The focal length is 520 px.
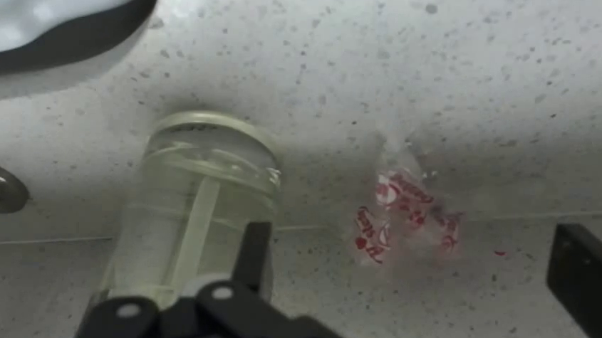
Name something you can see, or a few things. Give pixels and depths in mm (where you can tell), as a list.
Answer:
- white sink tub [65, 8]: 242 mm
- wrapper [402, 199]: 237 mm
- clear soap bottle [199, 210]

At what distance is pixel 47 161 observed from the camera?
0.289 metres

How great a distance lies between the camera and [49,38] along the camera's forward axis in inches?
9.88

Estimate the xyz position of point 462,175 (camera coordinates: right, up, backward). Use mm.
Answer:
(79, -3, -256)

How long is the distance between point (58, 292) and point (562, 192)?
0.305 metres

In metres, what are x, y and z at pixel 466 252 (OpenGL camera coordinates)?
(0.088, -0.044, -0.275)

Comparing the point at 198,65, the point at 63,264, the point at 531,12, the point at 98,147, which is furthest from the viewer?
the point at 63,264

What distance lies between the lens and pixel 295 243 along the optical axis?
0.309 m

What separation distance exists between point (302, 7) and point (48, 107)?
0.138 meters

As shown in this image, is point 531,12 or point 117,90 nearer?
point 531,12

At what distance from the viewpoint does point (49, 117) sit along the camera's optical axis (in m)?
0.257

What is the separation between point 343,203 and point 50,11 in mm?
171

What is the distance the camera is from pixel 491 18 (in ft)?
0.606

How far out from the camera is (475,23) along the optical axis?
0.187 m

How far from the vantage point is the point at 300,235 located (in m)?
0.312

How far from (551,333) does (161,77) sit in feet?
0.694

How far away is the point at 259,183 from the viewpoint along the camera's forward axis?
25.2 centimetres

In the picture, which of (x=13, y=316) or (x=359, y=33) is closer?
(x=359, y=33)
